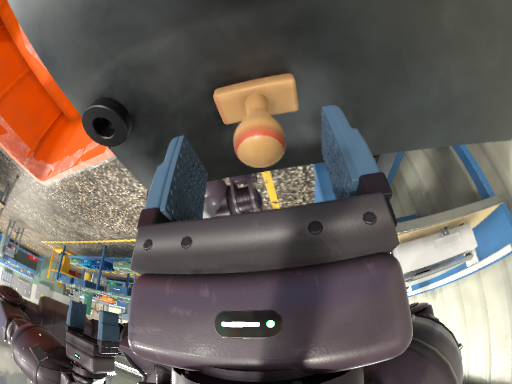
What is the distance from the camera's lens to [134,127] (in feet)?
0.589

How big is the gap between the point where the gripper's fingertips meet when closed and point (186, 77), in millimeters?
83

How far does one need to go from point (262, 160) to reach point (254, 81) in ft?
0.229

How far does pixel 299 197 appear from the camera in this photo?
176.6 cm

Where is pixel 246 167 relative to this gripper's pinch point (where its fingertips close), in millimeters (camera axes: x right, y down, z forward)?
(-11, 3, 110)

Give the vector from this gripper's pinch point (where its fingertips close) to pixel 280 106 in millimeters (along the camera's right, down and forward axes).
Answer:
(18, -35, 26)

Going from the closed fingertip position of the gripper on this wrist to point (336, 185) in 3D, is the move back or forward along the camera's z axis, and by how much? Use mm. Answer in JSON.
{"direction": "back", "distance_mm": 24}

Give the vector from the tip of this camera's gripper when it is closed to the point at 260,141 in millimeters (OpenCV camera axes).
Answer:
(2, 3, -17)

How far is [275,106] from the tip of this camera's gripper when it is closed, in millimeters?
46

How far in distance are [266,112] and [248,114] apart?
0.012 meters

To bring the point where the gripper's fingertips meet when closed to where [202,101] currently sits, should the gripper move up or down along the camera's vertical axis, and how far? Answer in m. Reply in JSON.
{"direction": "up", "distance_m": 0.046}

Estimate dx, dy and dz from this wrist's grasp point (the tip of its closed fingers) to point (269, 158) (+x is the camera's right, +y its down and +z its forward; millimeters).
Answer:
(7, 12, -10)

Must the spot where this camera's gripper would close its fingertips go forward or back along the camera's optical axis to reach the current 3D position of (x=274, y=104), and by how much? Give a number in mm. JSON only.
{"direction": "forward", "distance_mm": 24}

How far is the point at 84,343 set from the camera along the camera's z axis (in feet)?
0.657

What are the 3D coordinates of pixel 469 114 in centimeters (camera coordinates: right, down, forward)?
(26.2, -9.5, 15.4)

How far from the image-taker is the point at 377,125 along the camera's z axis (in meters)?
0.186

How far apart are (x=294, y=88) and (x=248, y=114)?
4.3 cm

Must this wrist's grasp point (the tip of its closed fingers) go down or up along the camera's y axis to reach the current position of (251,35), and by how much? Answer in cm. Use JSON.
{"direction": "up", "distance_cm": 7.8}

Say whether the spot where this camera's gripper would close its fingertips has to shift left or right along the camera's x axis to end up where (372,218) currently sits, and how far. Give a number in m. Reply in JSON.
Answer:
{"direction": "right", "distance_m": 0.035}

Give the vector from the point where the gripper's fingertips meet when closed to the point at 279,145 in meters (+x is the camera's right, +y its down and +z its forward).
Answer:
(0.012, 0.005, -0.012)
